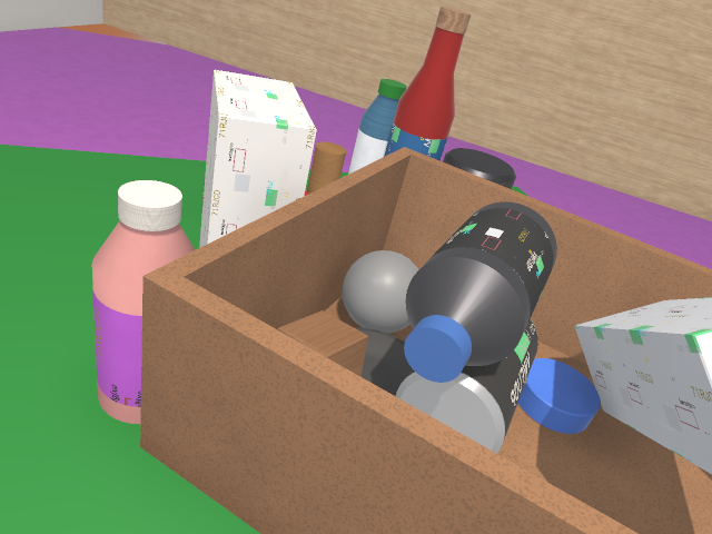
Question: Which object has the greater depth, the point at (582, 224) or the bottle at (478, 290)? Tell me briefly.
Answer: That would be the point at (582, 224).

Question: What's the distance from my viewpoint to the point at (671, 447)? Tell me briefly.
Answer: 28.2cm.

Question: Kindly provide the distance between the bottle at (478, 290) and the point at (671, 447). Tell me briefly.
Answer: 13.9cm or so.

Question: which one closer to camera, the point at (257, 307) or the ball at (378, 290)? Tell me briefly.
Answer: The point at (257, 307) sits closer.

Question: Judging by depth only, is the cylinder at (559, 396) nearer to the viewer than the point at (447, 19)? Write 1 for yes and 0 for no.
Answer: 1

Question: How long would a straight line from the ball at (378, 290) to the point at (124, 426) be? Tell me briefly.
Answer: I get 19.0cm.

